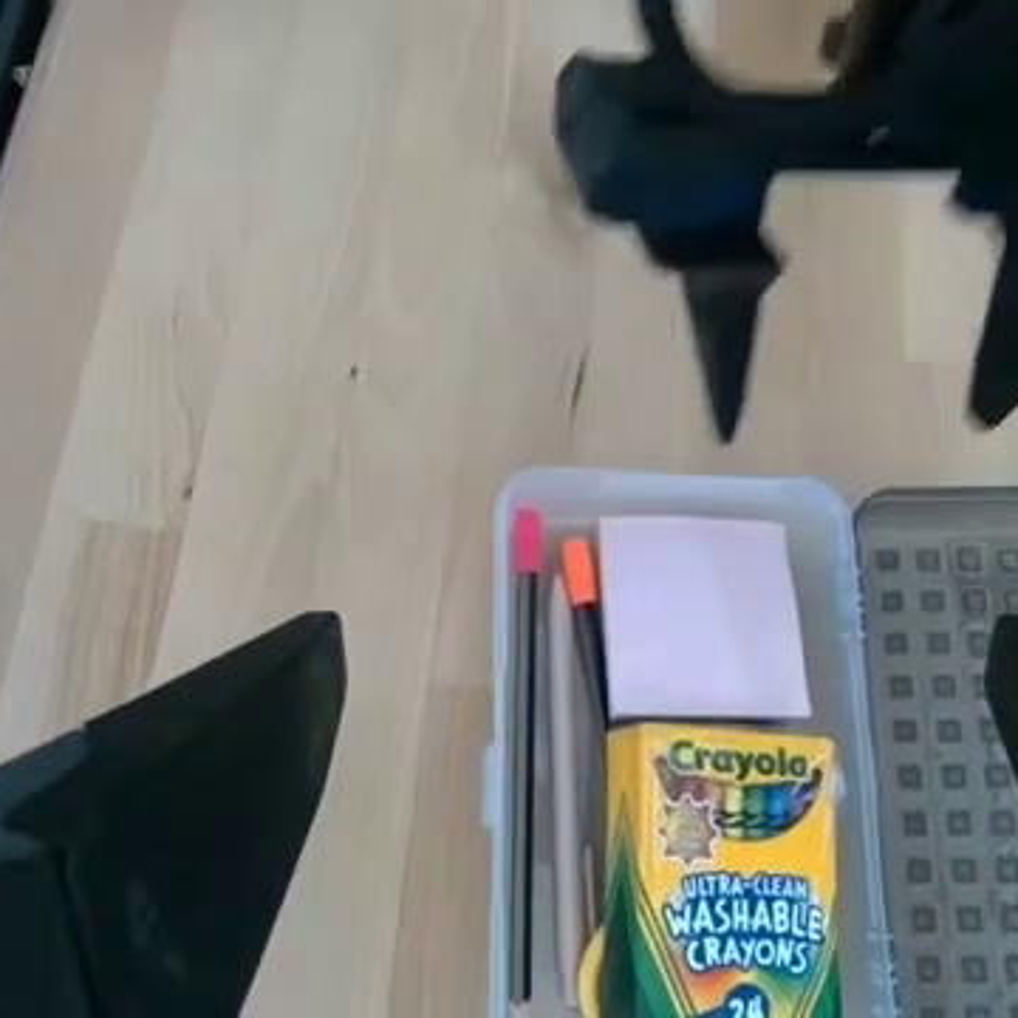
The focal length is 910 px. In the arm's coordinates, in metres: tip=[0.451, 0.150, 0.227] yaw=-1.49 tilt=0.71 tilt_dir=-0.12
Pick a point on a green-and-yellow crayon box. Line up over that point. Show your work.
Green-and-yellow crayon box: pixel (719, 903)
Going straight down, the gripper lands at: (511, 769)
Offset right in the image ~ 0.060 m
Offset up in the image ~ -0.040 m
Image right, in the arm's axes = (cos(yaw), sin(yaw)) = (cos(-1.49), sin(-1.49)) = (0.081, -0.997)
Image up, in the arm's axes = (-sin(yaw), cos(yaw)) = (0.997, 0.081)
Move = offset right * image right + offset up * image up = 0.060 * (0.081, -0.997) + (-0.040) * (0.997, 0.081) = (-0.035, -0.063) m
Target = tip + move = (0.451, 0.150) + (-0.035, -0.063) = (0.416, 0.087) m
Length of the move = sqrt((-0.035)**2 + (-0.063)**2) = 0.072 m
Lined up to begin with (within 0.02 m)? 0.072 >= 0.02, so no
